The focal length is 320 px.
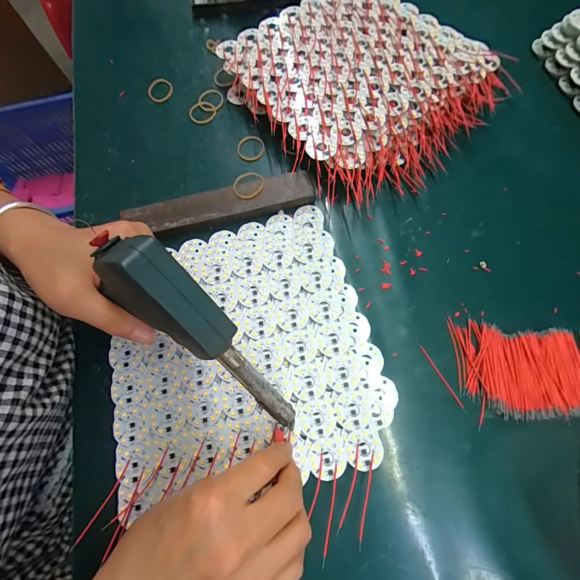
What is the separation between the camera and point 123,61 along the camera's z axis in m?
0.412

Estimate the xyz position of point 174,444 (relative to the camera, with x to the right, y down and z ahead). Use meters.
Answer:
(-0.097, 0.129, 0.264)

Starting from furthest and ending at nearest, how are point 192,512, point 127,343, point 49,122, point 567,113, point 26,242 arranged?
point 49,122
point 567,113
point 127,343
point 26,242
point 192,512

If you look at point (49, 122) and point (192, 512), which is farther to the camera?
point (49, 122)

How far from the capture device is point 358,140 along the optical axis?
323mm

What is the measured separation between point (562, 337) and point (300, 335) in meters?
0.228

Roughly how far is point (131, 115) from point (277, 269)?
0.272m

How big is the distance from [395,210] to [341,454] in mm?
243

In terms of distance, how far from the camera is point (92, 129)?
0.377m

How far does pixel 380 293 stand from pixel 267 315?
0.111 m

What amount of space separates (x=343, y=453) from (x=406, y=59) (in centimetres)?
40.8

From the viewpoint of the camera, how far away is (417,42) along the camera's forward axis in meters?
0.356

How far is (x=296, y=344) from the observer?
0.288 meters

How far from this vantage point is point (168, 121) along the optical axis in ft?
1.237

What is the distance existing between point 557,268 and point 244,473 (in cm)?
33.3

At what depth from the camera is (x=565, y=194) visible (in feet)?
1.087

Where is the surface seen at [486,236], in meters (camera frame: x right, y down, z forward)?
(0.199, -0.054, 0.321)

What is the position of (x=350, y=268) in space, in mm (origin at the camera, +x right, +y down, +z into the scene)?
(60, -21, 315)

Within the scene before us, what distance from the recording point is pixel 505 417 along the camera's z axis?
26.5 centimetres

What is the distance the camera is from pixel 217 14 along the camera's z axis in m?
0.425

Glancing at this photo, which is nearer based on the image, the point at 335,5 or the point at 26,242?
the point at 26,242

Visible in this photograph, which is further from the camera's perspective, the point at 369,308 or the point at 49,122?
the point at 49,122

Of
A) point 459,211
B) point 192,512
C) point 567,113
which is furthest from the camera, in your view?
point 567,113
